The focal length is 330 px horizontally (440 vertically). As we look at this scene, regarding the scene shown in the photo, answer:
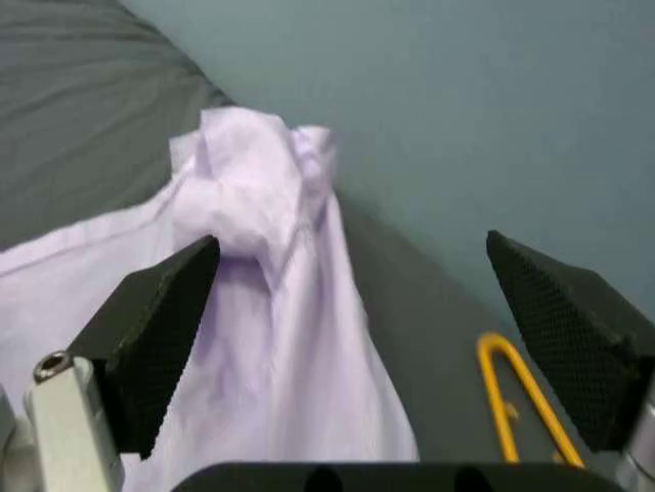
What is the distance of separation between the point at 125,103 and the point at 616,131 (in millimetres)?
652

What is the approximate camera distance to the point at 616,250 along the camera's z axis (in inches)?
14.43

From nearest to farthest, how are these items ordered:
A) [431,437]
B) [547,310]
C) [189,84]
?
[547,310] < [431,437] < [189,84]

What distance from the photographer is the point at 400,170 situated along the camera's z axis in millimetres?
521

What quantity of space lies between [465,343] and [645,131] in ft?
0.759

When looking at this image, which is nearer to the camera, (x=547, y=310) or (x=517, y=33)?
(x=547, y=310)

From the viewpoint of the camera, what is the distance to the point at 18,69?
1.702 ft

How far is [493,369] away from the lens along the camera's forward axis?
0.363 metres

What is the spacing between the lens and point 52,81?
1.712 ft

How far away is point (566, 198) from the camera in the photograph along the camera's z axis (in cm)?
38.2

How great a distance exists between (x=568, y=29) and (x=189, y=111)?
1.737ft

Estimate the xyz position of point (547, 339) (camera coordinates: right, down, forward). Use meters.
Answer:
(0.063, 0.020, 0.093)

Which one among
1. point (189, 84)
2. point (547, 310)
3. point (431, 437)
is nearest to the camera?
point (547, 310)

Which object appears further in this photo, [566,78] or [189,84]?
[189,84]

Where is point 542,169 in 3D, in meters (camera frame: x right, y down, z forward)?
(0.258, -0.069, 0.387)

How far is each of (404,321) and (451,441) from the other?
0.345 ft

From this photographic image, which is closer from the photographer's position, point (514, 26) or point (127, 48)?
point (514, 26)

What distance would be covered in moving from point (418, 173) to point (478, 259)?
0.424 feet

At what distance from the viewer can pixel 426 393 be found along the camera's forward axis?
0.331 m

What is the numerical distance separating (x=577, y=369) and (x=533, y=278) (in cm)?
2.3

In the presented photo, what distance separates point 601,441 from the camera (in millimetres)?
76

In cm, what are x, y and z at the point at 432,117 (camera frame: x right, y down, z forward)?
(14.9, -13.4, 45.6)

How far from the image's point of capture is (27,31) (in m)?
0.590
